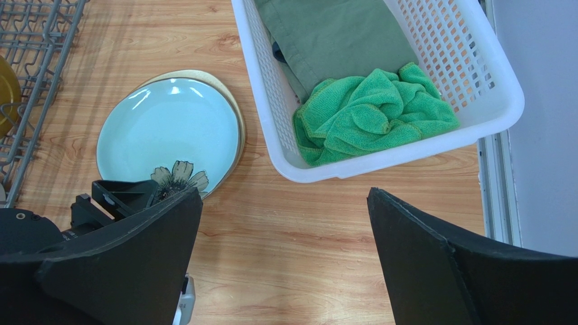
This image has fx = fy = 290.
Using the dark green cloth seen at (340, 37) as the anchor, say whether the basket seen at (448, 32) is right or left of it in the image.
Answer:
Right.
In a straight line, is the bright green cloth seen at (364, 115) within 40 centimeters of where the gripper's fingertips are? Reply YES or NO.
Answer:
YES.
Judging by the image, which way, down or up, should the bright green cloth seen at (364, 115) go to reach the dark green cloth seen at (340, 37)?
Answer:
Up.
